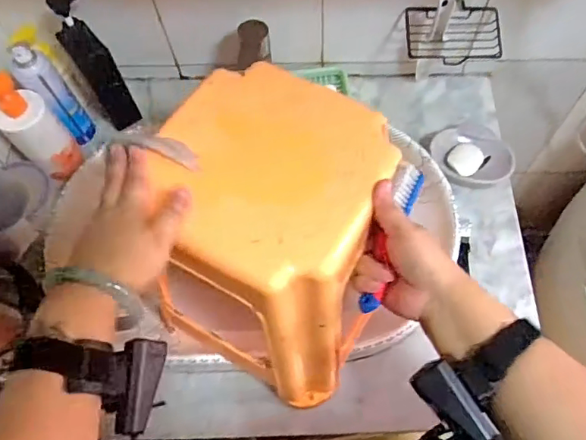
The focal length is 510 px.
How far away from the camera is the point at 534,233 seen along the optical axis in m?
1.363

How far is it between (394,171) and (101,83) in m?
0.546

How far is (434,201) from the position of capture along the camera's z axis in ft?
2.458

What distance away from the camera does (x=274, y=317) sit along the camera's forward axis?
488mm

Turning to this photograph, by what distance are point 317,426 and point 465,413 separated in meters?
0.342

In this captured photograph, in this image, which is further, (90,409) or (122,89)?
(122,89)

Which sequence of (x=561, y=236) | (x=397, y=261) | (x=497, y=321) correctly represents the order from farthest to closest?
(x=561, y=236) → (x=397, y=261) → (x=497, y=321)

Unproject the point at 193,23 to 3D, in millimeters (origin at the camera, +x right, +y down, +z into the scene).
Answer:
(-159, -318, 837)

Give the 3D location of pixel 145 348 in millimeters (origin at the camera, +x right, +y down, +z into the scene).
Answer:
(-114, 100, 405)

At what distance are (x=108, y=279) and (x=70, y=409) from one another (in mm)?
95

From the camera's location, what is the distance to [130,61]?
2.900 ft

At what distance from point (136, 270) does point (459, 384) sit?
0.878 ft

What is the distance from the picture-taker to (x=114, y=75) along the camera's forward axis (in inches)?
33.01

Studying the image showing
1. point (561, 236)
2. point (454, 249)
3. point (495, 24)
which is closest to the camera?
point (454, 249)

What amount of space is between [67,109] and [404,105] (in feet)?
1.809

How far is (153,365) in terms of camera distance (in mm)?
407

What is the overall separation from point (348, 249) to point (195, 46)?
0.556 m

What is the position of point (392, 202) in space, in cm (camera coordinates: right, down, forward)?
(9.2, -1.6, 46.6)

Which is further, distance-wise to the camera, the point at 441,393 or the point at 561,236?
the point at 561,236

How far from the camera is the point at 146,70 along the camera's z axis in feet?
2.992

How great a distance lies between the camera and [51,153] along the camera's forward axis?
796mm

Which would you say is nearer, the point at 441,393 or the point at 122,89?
the point at 441,393

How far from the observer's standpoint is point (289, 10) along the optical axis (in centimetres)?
80.4
